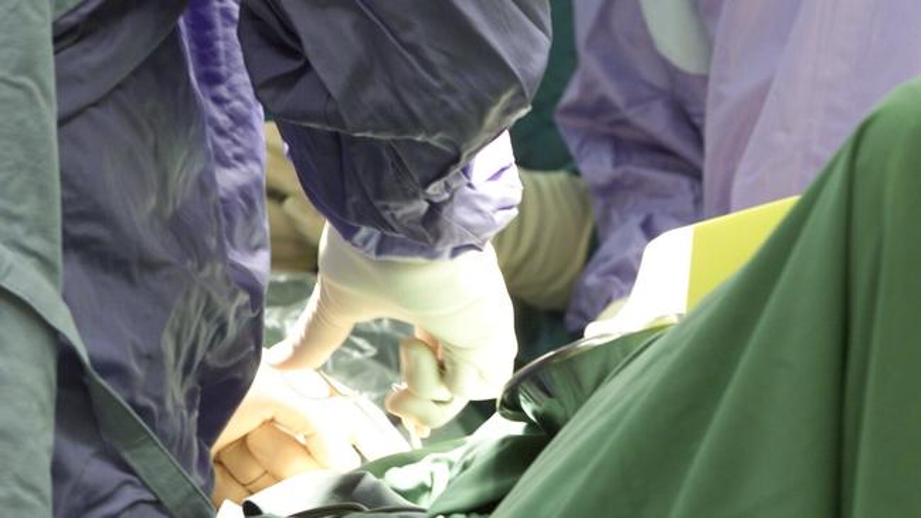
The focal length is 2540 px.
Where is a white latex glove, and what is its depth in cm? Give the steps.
Position in the image: (424, 302)
Opposite edges: (311, 296), (515, 353)
Size in pixels = √((515 - 311)² + (353 - 296)²) = 212 px
Physical size ≈ 11.0 cm
Depth = focal length · physical size / size in pixels = 2540 · 11.0 / 212 = 131.8 cm
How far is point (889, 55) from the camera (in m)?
1.751
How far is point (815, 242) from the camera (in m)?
0.837
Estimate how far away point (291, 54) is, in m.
1.071
